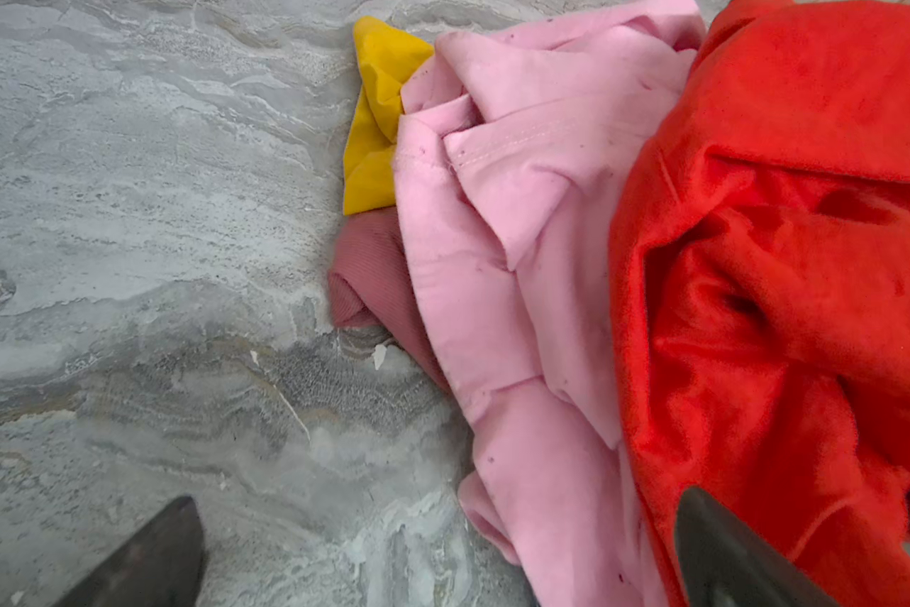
1. sideways + vertical offset from gripper axis to the red garment @ x=874, y=340
Measure in meters.
right 0.117 / up 0.009
2. What's the horizontal offset of the cloth @ x=533, y=106 from the tool tip in this view in meters?
right 0.046
3. On the wrist camera, does the arm need to shift up or down to be pointed dead at the cloth @ x=533, y=106?
up
4. how far forward along the approach axis is the cloth @ x=533, y=106 relative to the finger tips
Measure in meters.
0.161
5. Looking down the gripper's axis, how far ahead of the tips is the red garment @ x=874, y=340 in meters?
0.040
